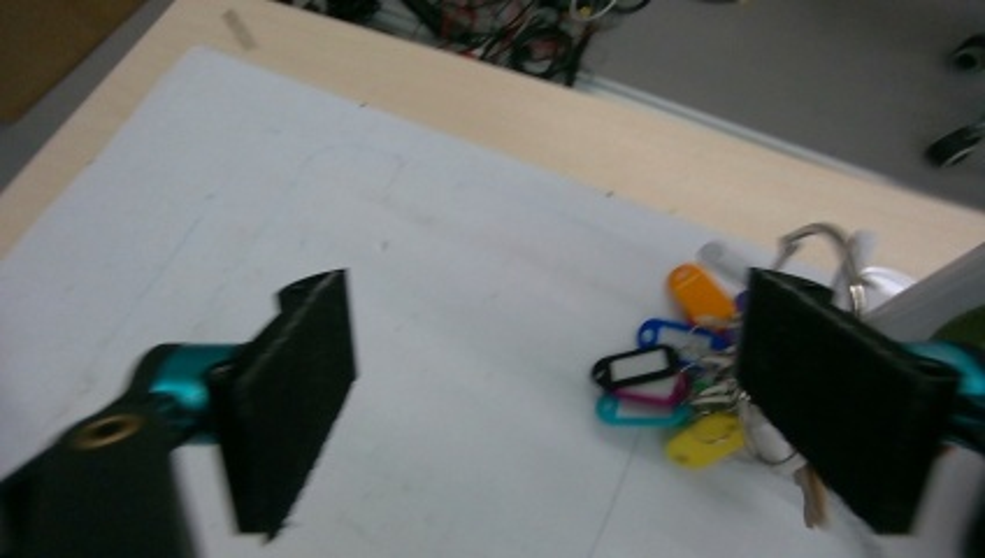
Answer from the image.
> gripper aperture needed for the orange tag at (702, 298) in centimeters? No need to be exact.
Approximately 2 centimetres
